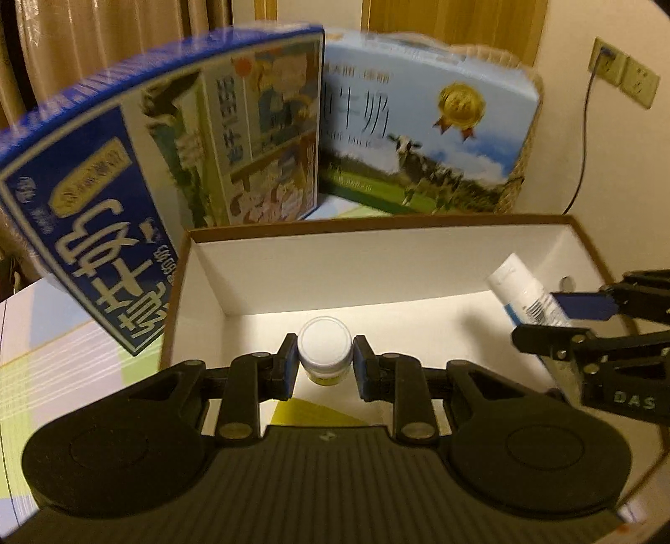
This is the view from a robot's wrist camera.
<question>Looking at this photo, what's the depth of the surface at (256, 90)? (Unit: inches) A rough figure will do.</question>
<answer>8 inches.</answer>
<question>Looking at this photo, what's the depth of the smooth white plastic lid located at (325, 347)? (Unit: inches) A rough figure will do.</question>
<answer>5 inches.</answer>
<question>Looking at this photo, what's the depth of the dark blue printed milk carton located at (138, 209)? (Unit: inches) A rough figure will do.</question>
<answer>7 inches.</answer>
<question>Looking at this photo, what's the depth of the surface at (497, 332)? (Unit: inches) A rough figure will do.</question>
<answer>11 inches.</answer>
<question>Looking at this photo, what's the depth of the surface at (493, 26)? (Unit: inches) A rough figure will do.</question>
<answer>15 inches.</answer>
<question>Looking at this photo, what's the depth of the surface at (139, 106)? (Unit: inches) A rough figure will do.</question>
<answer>6 inches.</answer>
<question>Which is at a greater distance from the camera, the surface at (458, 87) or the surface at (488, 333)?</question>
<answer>The surface at (488, 333).</answer>
